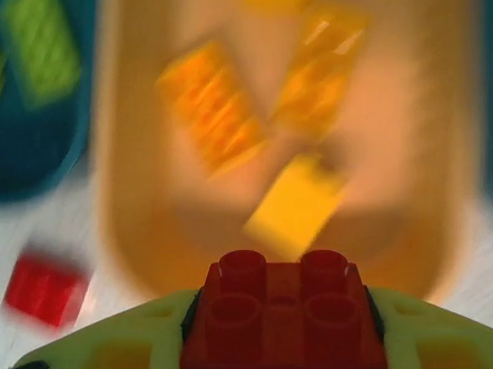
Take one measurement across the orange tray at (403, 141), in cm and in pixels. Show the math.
Physical span ≈ 16.5 cm
Edge pixels: (97, 91), (476, 91)
Span in pixels = 476 − 97 = 379 px
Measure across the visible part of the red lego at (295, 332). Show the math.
Physical span ≈ 3.0 cm
Edge pixels: (189, 332), (376, 332)
Span in pixels = 376 − 189 = 187 px
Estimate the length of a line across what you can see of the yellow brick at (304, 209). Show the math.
Physical span ≈ 3.1 cm
Edge pixels: (272, 188), (324, 223)
Span in pixels = √((324 − 272)² + (223 − 188)²) = 63 px
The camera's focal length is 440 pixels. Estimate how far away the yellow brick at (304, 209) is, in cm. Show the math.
Depth = focal length × physical span / span in pixels = 440 × 3.1 / 63 = 21.7 cm
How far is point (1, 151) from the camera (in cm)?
27.1
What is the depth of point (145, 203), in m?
0.23
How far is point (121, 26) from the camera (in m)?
0.21
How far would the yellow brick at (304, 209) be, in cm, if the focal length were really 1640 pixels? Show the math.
Depth = focal length × physical span / span in pixels = 1640 × 3.1 / 63 = 80.7 cm
